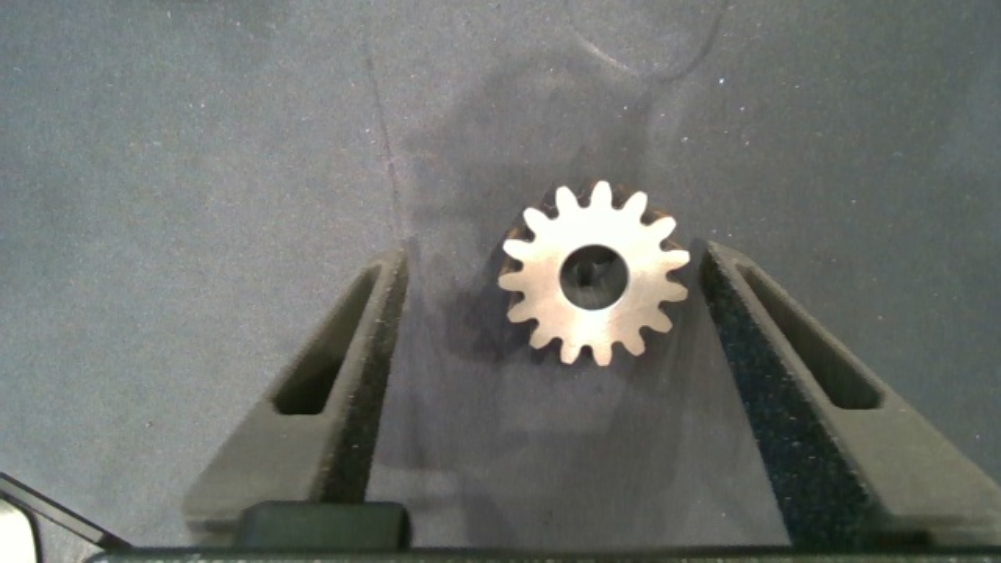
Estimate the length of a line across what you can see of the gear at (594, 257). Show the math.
True size ≈ 3.8 cm
Endpoints: (590, 349), (598, 183)
Apparent size = √((598 − 590)² + (349 − 183)²) = 166 px
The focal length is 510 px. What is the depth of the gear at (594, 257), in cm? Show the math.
Distance = focal length × true size / apparent size = 510 × 3.8 / 166 = 11.7 cm
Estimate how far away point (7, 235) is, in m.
0.146
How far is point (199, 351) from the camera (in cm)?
15.2
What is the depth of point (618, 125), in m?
0.124
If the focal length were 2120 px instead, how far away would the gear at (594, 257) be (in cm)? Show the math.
Distance = focal length × true size / apparent size = 2120 × 3.8 / 166 = 48.5 cm
